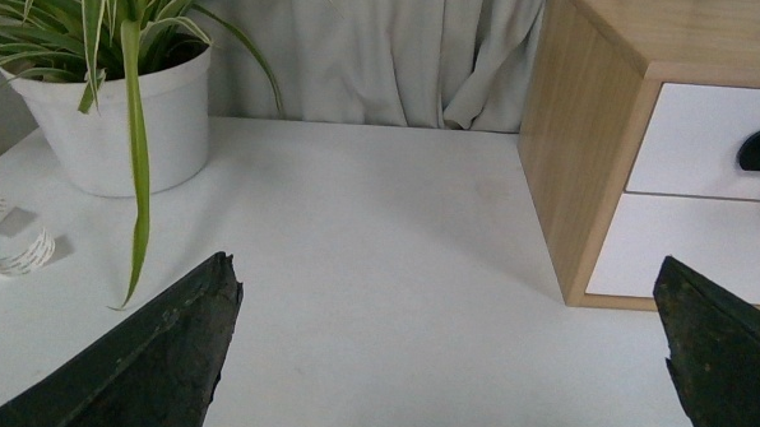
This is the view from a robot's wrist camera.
The separation between the fingertips and the potted plant at [115, 108] measures 432 millimeters.
The remaining forward travel before the fingers are even with the drawer at [700, 138] is 225 millimeters.
To line up with the drawer at [700, 138], the gripper must shift right.
